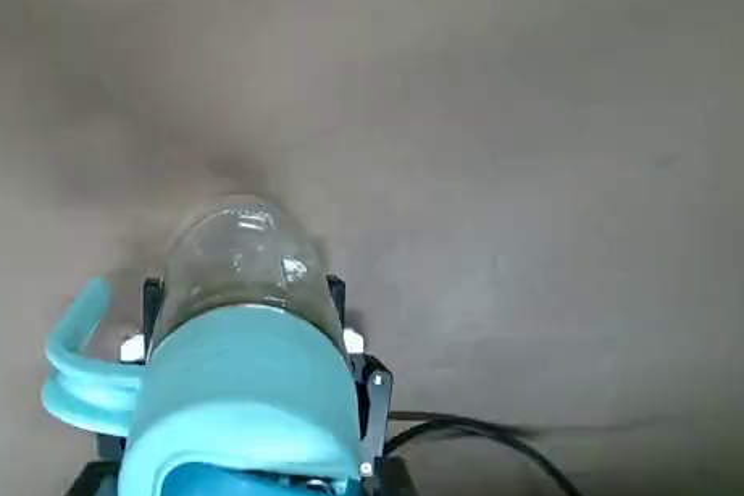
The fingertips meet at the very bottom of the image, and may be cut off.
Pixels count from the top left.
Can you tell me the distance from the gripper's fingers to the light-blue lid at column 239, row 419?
Estimated at 0.028 m.
